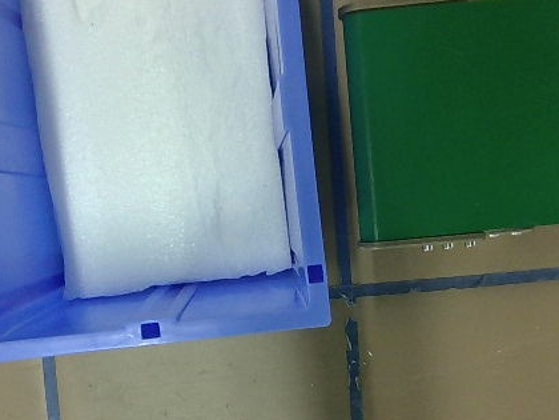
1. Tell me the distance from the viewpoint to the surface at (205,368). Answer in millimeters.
478
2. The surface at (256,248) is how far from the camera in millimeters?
446
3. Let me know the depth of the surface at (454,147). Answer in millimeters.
410
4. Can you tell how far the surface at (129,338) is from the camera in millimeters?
337
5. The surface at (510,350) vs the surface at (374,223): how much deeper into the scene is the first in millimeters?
77
